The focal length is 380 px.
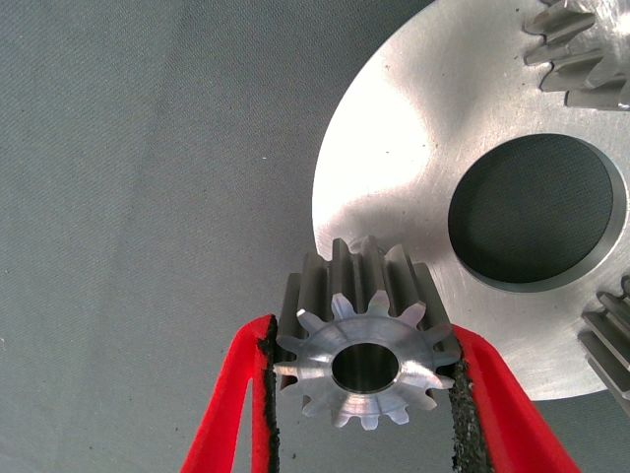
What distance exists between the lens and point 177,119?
0.418 feet

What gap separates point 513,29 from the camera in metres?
0.098

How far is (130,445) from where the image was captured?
187 millimetres

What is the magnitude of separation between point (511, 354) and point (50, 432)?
0.221m

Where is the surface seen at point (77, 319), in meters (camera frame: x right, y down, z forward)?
(-0.106, 0.034, 0.165)

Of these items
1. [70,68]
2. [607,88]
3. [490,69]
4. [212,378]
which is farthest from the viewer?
[212,378]

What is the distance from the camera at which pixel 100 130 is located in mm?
133

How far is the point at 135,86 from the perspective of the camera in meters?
0.125

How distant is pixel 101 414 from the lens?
0.598 ft

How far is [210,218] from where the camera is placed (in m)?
0.138

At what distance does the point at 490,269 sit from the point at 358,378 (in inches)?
2.65

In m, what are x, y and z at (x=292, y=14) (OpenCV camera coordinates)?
(-0.008, -0.067, 0.112)

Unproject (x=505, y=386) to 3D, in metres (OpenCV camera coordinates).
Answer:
(0.035, 0.027, 0.071)

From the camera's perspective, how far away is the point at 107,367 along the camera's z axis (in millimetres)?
171

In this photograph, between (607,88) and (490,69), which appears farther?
(490,69)

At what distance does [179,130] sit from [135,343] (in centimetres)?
9.4

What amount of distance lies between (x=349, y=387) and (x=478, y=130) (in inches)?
3.07

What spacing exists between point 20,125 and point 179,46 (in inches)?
2.72

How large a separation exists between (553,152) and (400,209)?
4.8cm

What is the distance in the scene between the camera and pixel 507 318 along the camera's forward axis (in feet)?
0.416

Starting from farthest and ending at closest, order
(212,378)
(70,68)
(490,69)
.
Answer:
(212,378), (70,68), (490,69)

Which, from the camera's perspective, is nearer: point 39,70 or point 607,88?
point 607,88
